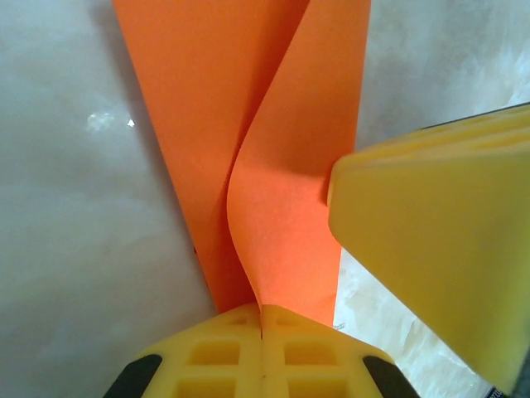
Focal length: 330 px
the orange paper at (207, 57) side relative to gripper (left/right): left
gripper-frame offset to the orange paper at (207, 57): left by 1.2 cm / up by 6.9 cm / forward by 0.7 cm
